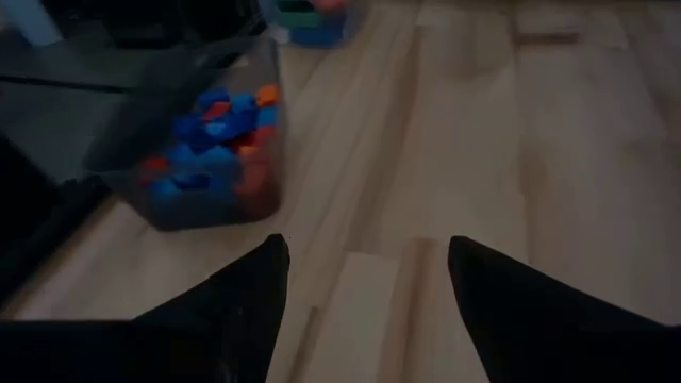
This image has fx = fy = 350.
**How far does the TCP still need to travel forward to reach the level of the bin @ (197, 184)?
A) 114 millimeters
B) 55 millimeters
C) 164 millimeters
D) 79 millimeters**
C

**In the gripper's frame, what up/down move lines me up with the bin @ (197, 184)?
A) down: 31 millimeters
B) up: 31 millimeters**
A

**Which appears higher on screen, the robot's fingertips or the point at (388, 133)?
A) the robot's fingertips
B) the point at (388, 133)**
B

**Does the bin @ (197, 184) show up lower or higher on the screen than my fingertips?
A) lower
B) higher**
B

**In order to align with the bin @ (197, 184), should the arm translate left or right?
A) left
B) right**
A

